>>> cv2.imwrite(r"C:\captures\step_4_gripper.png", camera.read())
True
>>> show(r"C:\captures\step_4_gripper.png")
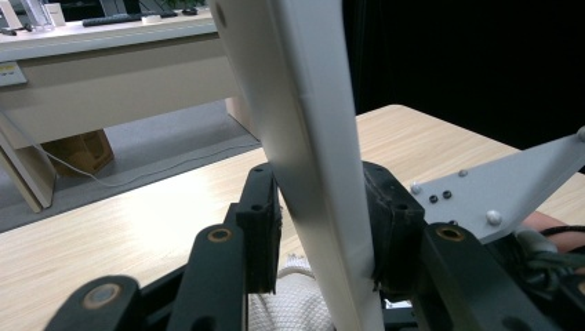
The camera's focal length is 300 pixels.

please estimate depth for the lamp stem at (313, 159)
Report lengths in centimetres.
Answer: 6
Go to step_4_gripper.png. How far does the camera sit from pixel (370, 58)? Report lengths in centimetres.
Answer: 148
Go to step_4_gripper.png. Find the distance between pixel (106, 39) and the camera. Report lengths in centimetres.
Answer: 125
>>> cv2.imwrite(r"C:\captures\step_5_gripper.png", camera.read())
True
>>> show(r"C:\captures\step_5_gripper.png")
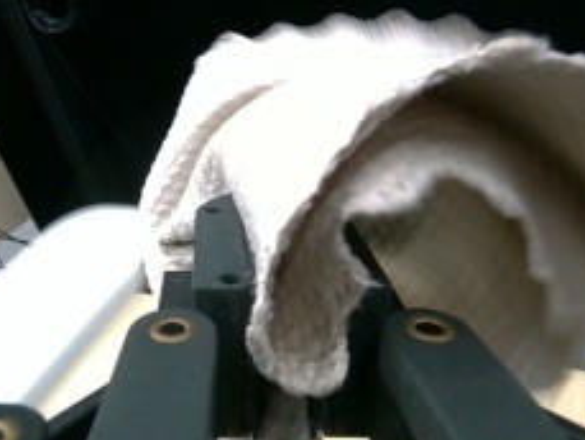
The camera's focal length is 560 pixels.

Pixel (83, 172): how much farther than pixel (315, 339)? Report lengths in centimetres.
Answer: 139
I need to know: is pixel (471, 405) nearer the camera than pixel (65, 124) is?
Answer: Yes.
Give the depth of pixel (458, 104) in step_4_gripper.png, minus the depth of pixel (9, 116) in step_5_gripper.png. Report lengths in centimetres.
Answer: -18
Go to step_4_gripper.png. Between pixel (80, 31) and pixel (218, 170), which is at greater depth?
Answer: pixel (80, 31)
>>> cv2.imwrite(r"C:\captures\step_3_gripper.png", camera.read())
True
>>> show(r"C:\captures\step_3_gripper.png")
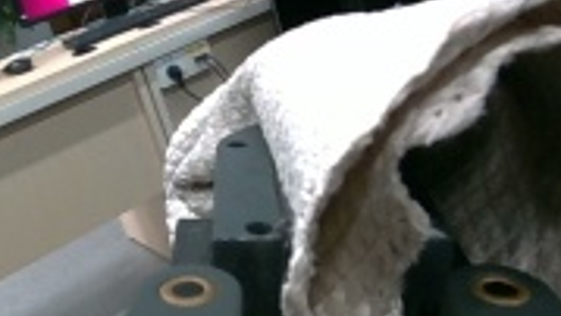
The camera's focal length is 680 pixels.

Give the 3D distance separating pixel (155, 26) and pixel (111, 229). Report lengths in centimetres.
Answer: 99
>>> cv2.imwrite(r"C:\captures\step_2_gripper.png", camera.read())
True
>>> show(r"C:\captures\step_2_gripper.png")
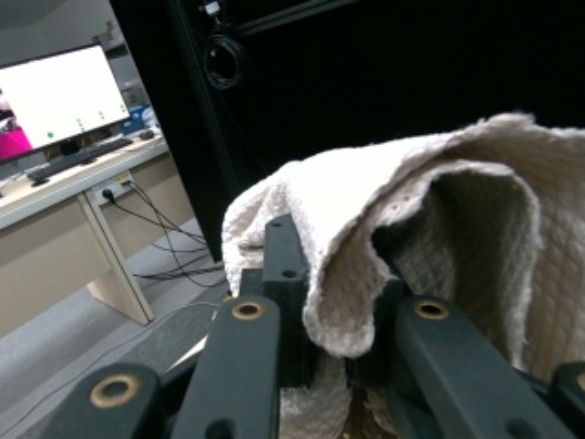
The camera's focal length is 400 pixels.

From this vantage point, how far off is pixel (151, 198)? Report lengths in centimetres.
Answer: 170
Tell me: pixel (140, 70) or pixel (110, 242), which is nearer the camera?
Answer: pixel (140, 70)
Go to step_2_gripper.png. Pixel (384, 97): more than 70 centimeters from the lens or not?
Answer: Yes.
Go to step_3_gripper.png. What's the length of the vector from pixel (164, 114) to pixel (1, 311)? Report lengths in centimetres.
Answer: 97
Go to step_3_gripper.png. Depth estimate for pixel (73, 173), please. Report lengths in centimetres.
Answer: 168
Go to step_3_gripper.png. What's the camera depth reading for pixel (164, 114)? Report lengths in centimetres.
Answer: 179
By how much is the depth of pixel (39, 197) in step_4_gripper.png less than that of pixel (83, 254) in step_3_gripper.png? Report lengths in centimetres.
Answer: 98
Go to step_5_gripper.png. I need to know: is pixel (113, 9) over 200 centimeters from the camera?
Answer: No.
